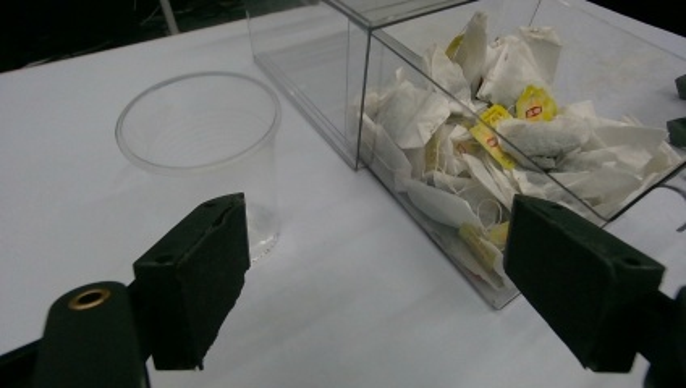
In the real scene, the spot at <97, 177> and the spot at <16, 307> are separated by 9.7 centimetres, point to point.
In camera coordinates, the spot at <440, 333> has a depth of 19.4 centimetres.
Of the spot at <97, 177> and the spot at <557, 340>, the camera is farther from the spot at <97, 177>.
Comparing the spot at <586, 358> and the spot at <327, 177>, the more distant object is the spot at <327, 177>.
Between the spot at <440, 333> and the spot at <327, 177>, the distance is 13.2 centimetres.
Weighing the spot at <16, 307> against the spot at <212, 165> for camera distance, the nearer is the spot at <212, 165>.
